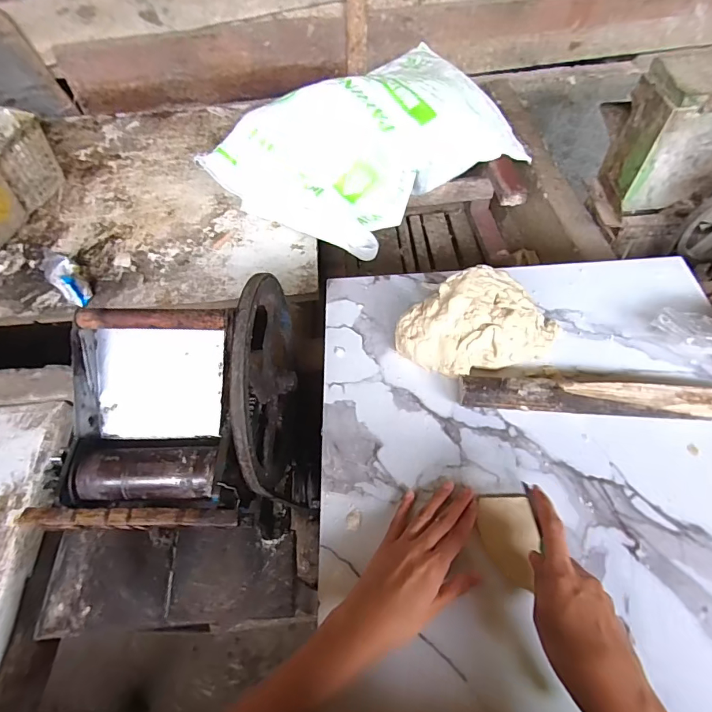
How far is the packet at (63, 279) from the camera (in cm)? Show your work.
Edge pixels: (44, 254), (90, 301)
Real span ~ 13.7 cm
Apparent span = sqrt((90 - 44)**2 + (301 - 254)**2) = 66 px
Focal length ~ 430 px
Depth = focal length * real span / apparent span = 430 * 13.7 / 66 = 89.3 cm
